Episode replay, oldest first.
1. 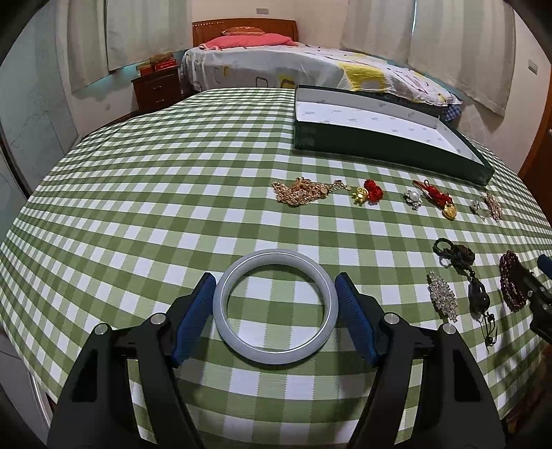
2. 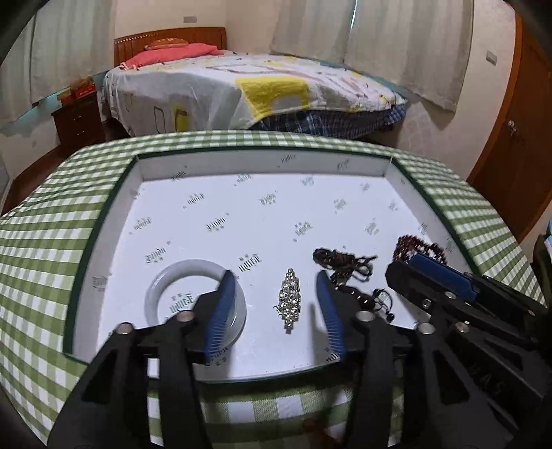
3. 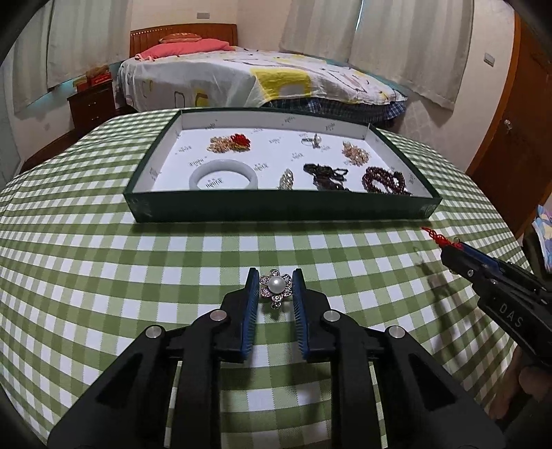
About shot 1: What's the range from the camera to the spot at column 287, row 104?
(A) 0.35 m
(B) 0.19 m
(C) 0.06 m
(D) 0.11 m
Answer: A
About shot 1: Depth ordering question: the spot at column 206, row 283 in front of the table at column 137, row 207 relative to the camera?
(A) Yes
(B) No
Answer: A
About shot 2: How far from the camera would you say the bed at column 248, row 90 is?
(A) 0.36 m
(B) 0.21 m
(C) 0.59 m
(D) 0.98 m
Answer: A
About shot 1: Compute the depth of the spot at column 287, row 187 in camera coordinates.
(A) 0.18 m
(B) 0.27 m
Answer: A
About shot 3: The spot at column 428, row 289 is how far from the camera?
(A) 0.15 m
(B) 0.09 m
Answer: A
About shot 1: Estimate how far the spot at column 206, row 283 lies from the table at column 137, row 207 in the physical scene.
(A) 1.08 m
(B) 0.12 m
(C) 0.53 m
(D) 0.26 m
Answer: B
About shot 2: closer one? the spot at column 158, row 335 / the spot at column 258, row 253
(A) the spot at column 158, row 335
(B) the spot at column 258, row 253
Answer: A
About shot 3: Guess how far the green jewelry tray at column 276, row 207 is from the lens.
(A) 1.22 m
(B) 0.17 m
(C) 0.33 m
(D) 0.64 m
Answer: B
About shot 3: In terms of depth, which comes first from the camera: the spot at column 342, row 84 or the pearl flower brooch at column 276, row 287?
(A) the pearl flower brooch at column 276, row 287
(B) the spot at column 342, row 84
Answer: A
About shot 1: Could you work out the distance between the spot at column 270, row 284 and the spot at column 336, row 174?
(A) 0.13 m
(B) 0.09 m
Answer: A
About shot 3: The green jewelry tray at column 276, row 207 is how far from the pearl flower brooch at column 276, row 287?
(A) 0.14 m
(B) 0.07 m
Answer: B
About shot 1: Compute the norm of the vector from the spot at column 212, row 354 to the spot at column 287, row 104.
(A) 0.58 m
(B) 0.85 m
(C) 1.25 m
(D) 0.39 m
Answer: D
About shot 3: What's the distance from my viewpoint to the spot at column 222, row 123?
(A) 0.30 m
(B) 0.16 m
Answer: A
